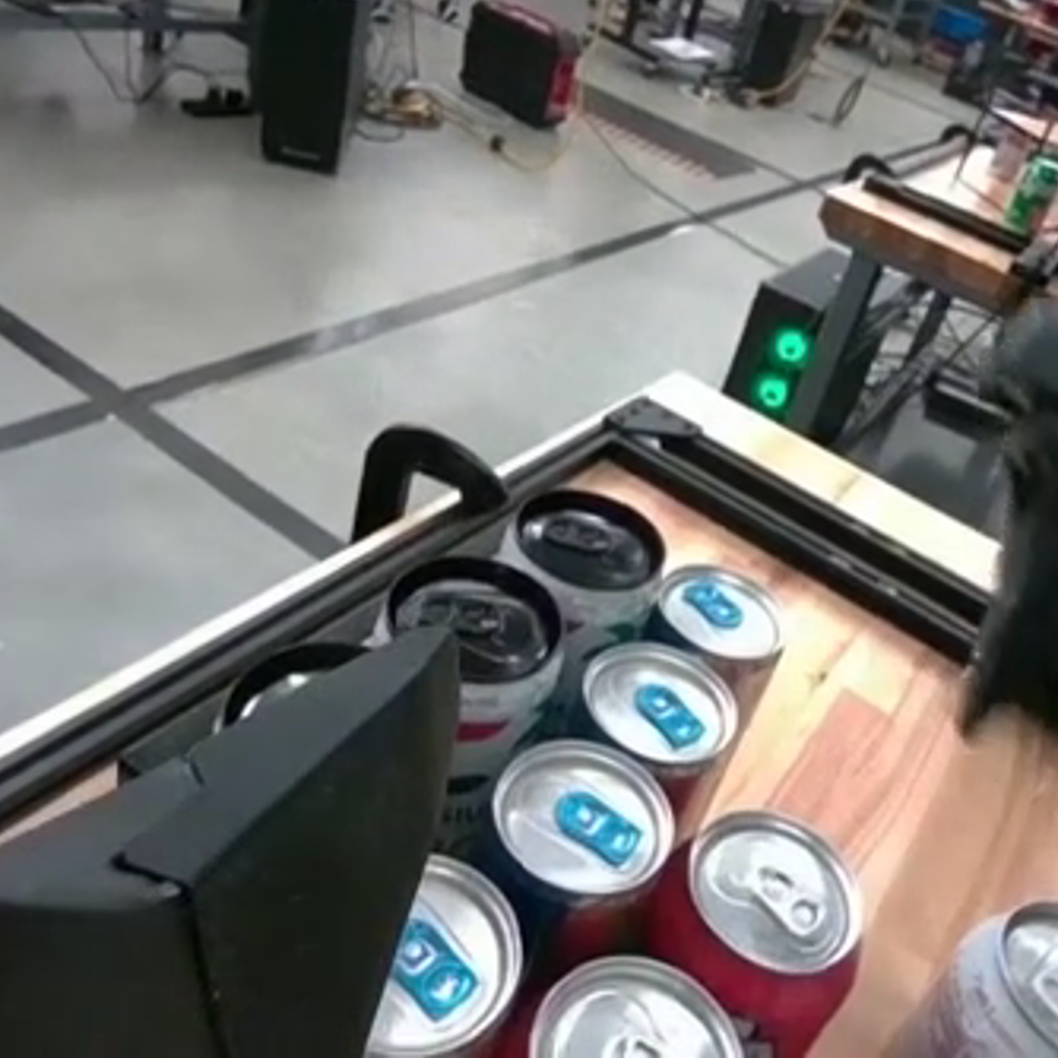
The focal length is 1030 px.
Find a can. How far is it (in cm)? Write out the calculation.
Position in the image: (755, 910)
Edges: (685, 844), (842, 1000)
Apparent size = √((842 - 685)² + (1000 - 844)²) = 221 px
Actual size ≈ 6.3 cm
Depth = focal length · actual size / apparent size = 1030 · 6.3 / 221 = 29.4 cm
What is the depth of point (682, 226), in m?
4.097
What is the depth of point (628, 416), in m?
0.826
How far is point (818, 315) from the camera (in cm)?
222.2
